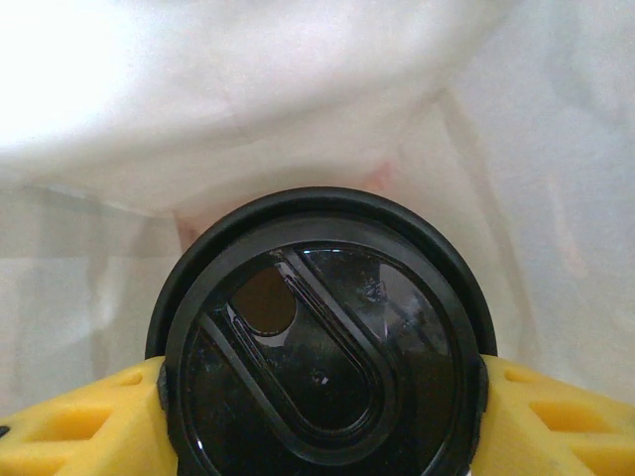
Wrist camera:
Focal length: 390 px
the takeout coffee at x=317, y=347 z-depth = 3.4 in
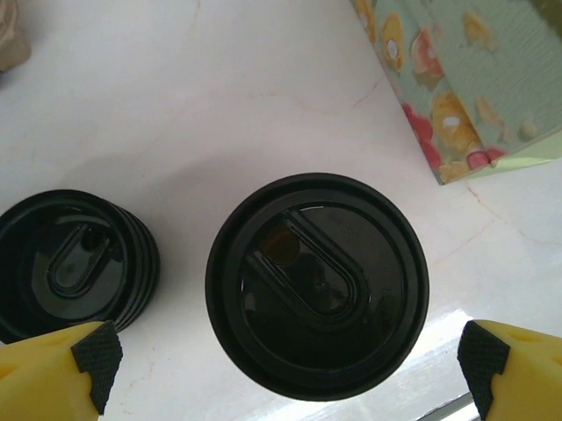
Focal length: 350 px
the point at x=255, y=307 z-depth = 5.1 in
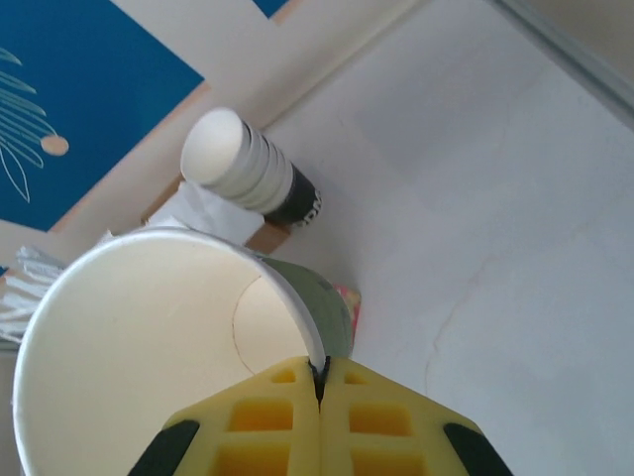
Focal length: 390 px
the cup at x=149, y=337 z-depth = 5.5 in
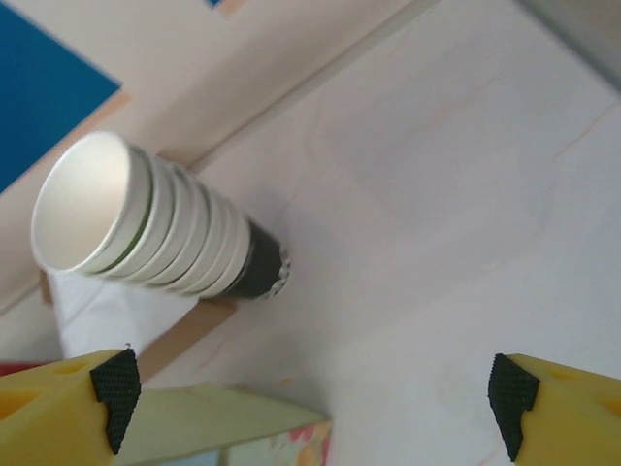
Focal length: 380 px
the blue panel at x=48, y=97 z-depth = 14.8 in
